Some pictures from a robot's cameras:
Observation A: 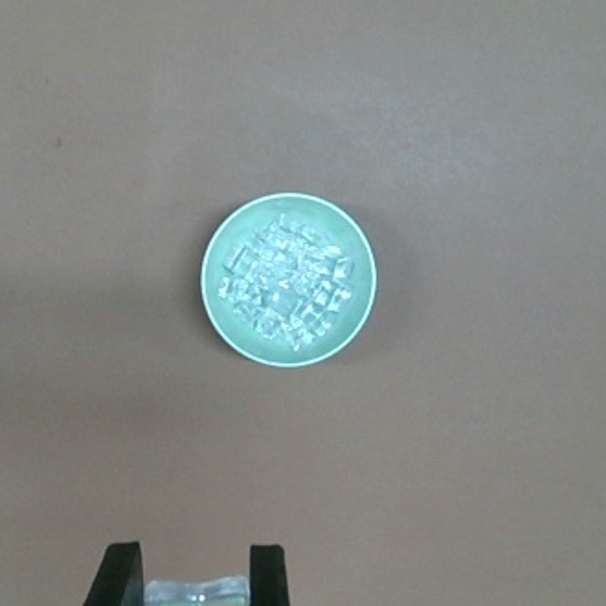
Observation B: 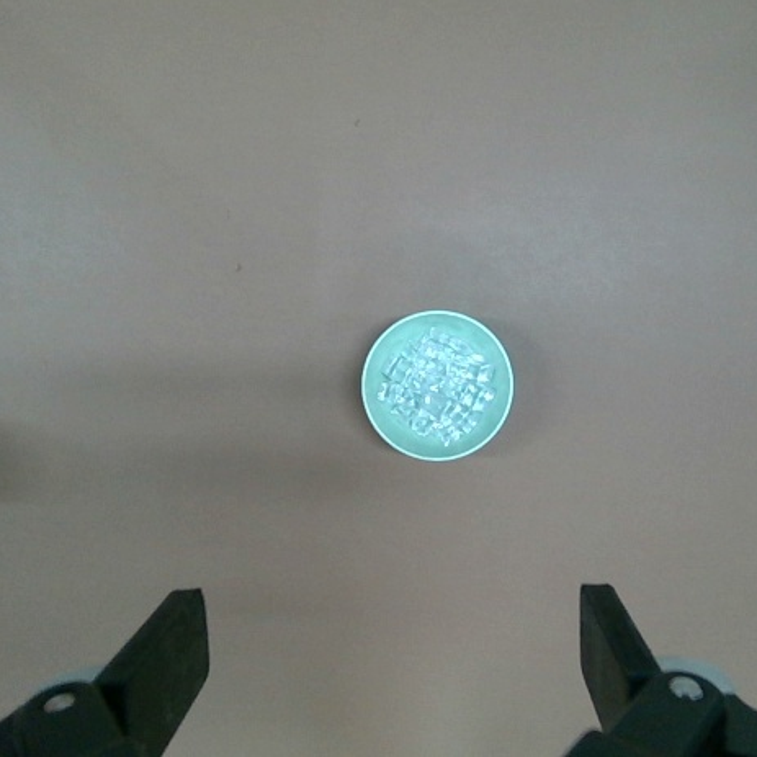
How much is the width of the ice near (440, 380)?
0.097 meters

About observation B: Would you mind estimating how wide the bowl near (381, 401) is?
0.140 meters

